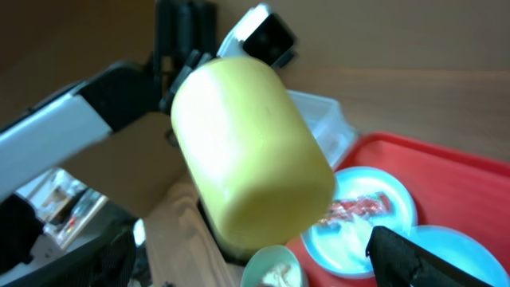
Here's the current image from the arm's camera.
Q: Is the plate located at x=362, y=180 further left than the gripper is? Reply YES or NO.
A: NO
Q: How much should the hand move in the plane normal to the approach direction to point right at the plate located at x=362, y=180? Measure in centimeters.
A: 19.3 centimeters to the right; 18.1 centimeters down
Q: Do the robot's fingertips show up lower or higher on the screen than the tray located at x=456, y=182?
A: lower
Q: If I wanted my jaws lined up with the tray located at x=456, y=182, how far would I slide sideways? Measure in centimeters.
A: 29.2 centimeters to the right
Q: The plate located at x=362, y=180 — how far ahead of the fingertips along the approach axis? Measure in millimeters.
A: about 320 millimeters
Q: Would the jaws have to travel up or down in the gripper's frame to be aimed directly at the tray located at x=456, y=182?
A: down
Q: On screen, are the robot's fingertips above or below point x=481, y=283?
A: above
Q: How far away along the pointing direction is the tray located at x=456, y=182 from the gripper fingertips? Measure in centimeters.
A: about 24.2 centimeters
